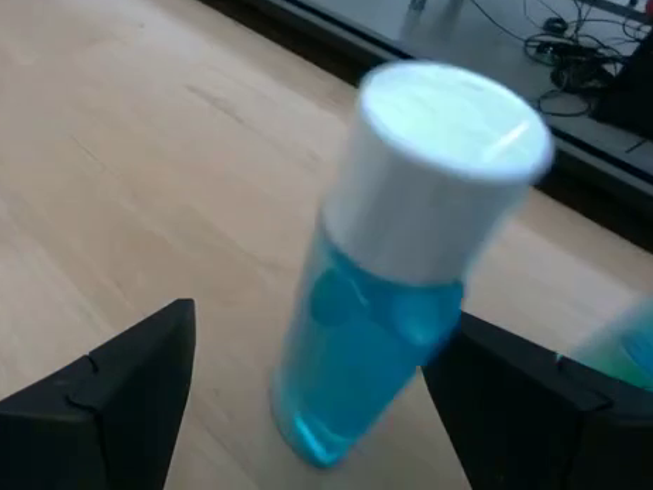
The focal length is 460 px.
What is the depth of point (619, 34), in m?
2.210
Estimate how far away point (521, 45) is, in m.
2.286
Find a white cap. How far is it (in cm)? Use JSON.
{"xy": [447, 157], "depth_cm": 4.8}
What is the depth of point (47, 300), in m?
0.135
